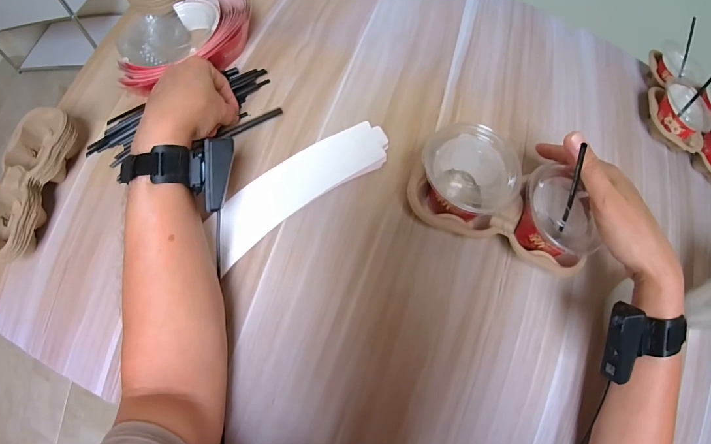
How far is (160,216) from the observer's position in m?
0.32

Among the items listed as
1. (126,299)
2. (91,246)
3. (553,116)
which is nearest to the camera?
(126,299)

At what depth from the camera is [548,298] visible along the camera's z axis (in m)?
0.42

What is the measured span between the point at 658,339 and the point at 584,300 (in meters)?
0.15

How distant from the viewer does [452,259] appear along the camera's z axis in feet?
1.43

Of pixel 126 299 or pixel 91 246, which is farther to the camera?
pixel 91 246

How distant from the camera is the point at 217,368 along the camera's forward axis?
0.33 m

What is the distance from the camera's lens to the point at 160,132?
32.3 centimetres

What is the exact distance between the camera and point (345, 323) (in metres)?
0.41

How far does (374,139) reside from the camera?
458 mm

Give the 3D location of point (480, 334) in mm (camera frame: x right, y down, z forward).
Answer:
(137, 117, 407)

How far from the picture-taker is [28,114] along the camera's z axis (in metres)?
0.41

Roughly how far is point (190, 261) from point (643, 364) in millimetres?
419

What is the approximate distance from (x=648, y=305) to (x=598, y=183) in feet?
0.37

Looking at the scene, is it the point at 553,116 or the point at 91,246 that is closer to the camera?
the point at 91,246

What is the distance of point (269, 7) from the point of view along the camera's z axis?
569 millimetres

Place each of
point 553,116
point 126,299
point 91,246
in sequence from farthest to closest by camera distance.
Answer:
point 553,116 > point 91,246 > point 126,299

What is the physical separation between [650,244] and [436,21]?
45.3 centimetres

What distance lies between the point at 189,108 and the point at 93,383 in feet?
1.08

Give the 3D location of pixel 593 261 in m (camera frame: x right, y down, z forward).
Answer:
(0.296, 0.037, 0.435)

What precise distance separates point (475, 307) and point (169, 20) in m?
0.57

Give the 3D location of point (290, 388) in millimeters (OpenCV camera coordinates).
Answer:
(-66, 169, 382)
